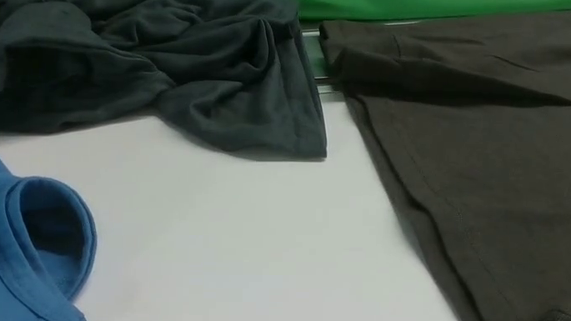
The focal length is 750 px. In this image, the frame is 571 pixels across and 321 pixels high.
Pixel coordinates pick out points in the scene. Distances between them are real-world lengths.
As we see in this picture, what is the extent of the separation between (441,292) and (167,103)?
0.244 m

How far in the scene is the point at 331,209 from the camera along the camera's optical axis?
0.426 metres

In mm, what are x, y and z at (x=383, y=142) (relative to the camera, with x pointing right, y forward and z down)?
(63, 491, -12)

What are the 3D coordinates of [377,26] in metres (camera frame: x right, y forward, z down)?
(0.078, 0.646, -0.113)

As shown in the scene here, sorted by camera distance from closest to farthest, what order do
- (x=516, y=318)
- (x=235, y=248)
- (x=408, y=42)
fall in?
1. (x=516, y=318)
2. (x=235, y=248)
3. (x=408, y=42)

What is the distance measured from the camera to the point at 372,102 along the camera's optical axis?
53.6 centimetres

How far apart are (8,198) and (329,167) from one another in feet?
0.639

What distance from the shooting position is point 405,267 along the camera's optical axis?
38.2 centimetres

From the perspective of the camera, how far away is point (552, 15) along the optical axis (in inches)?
26.12

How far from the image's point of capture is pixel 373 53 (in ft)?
1.778

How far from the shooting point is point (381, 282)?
371mm

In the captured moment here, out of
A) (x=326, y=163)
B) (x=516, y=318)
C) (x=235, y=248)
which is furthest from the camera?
(x=326, y=163)

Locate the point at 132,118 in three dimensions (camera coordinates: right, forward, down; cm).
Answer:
(-10.6, 52.3, -2.9)

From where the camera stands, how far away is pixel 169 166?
46.8cm

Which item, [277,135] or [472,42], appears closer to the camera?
[277,135]

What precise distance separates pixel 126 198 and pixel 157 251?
5.7 centimetres

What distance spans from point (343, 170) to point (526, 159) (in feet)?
0.371

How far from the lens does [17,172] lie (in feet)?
1.520

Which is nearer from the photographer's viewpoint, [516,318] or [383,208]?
[516,318]

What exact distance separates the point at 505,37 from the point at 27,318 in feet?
1.466

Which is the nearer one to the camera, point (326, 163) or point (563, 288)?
point (563, 288)

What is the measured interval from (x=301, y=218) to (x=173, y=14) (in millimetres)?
207

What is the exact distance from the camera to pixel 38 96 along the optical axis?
500mm
